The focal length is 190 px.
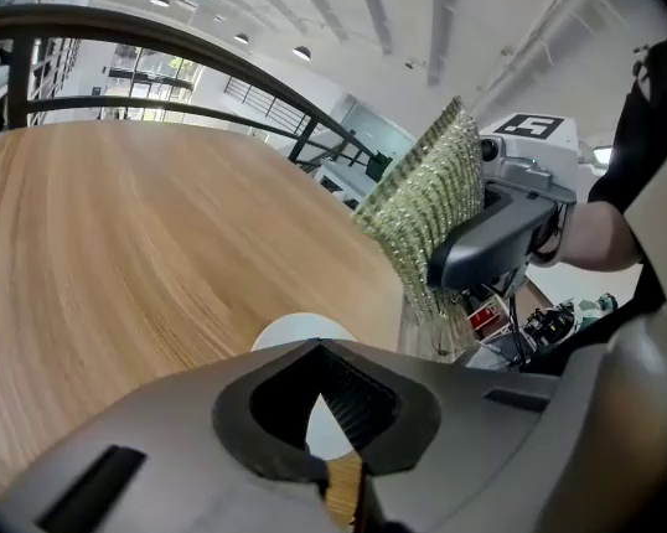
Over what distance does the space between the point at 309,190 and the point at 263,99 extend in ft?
23.661

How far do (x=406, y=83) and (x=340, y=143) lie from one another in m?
2.479

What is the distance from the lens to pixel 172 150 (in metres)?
0.277

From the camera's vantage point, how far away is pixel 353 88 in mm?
3948

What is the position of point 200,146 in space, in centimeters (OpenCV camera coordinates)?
(-33.3, -29.8, 34.8)

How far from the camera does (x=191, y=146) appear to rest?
32.6cm

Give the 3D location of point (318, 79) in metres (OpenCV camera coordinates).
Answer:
(-0.374, -5.582, 4.056)

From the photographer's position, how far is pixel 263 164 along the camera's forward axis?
19.11 inches

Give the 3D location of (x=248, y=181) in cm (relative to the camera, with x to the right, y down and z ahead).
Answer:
(-19.3, -19.3, 37.4)

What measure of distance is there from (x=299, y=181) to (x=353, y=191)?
1.999 feet

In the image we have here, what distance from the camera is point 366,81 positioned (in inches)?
146.83

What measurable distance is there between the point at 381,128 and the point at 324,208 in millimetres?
6320

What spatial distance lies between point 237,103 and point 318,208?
7.994 meters

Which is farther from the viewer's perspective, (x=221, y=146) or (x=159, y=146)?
(x=221, y=146)

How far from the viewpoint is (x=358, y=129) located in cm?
514.4

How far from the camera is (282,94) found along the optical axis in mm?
683

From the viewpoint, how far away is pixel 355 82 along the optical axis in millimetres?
3828

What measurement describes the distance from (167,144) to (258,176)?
236mm

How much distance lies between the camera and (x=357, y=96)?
13.262ft
